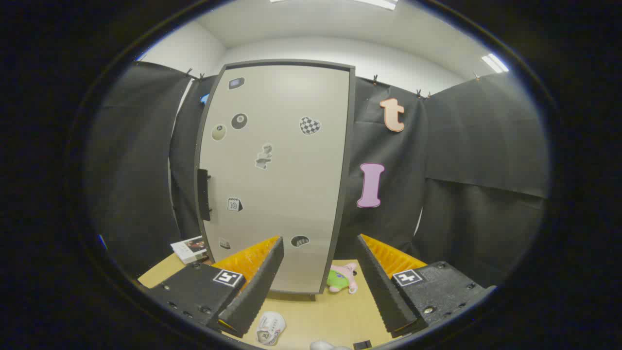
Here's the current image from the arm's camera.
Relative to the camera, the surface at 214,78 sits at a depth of 24 inches.
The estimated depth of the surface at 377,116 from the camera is 26 inches.
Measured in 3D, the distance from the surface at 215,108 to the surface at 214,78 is 30 inches.
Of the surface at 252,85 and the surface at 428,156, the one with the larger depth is the surface at 428,156.
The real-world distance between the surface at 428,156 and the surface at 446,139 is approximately 6 inches.
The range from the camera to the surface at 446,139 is 21 inches.
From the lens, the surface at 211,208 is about 12 inches away.
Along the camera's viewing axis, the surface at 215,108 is 11 inches out.
